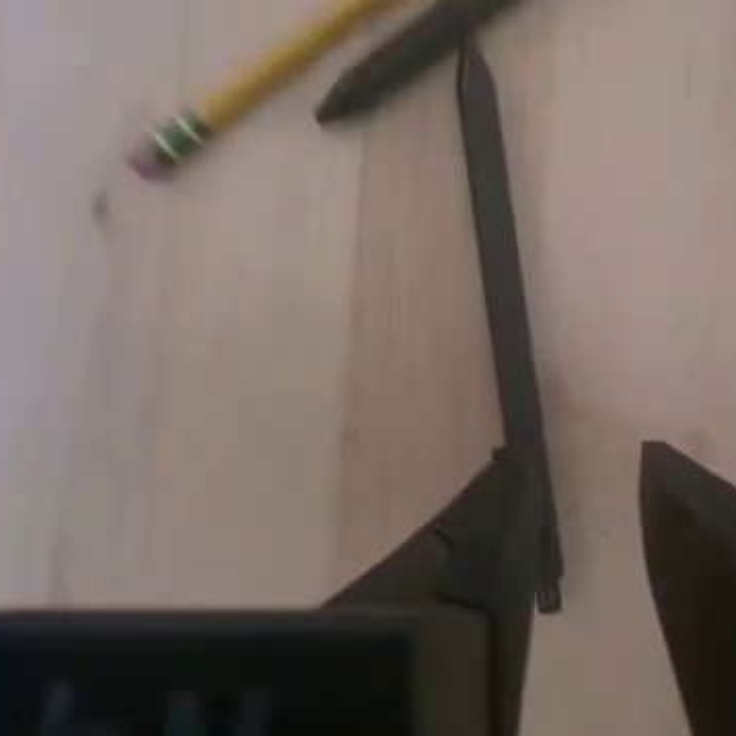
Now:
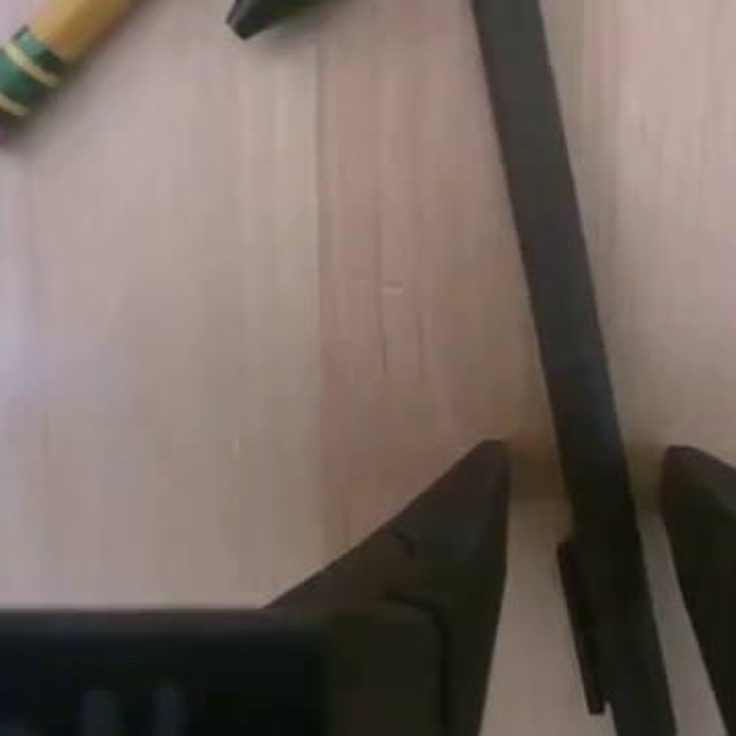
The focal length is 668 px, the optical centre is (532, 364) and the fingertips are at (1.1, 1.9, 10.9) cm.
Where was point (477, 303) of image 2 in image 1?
[453, 315]
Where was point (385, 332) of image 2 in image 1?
[392, 333]
